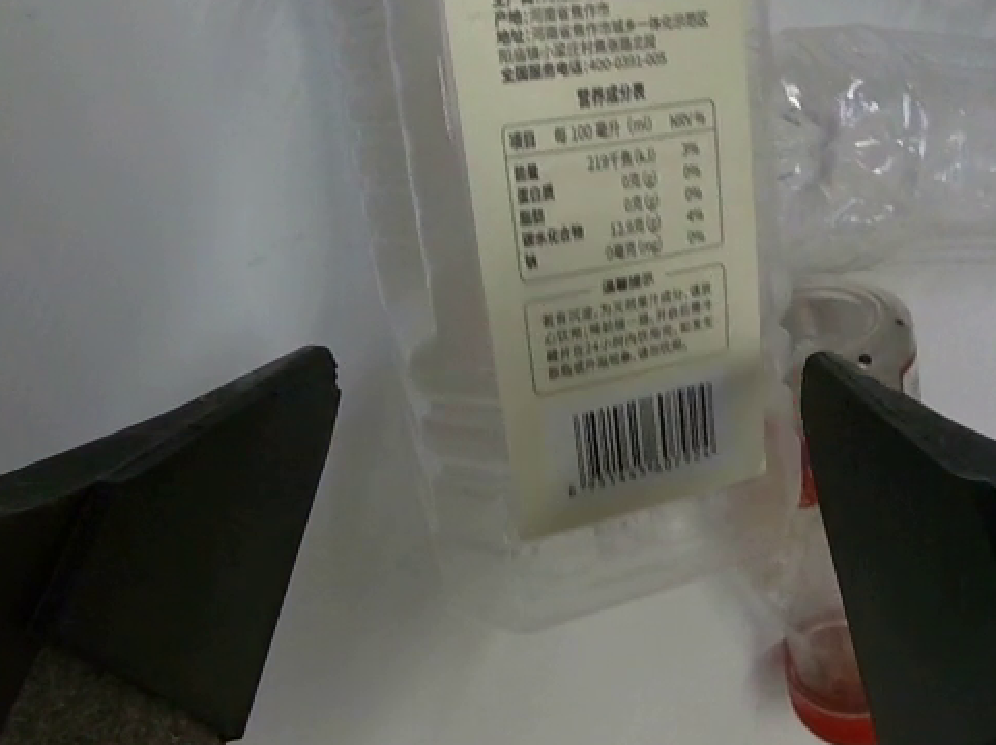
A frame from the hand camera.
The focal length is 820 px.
If the gripper moved right, as seen from its wrist camera, would that carry it toward the red-capped bottle at (827, 686)? Return JSON. Answer: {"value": "yes"}
When painting this scene from back to front, would the red-capped bottle at (827, 686) be painted after the big white label at (599, 129)? Return JSON. Answer: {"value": "no"}
Held up as a printed transparency and seen from its printed side, which side of the red-capped bottle at (827, 686) would the big white label at (599, 129) be on, right or left? Return JSON. Answer: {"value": "left"}
For which would a laser rangefinder at the camera measure a longer light flight time: the big white label at (599, 129) or the red-capped bottle at (827, 686)? Return JSON. Answer: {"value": "the red-capped bottle"}
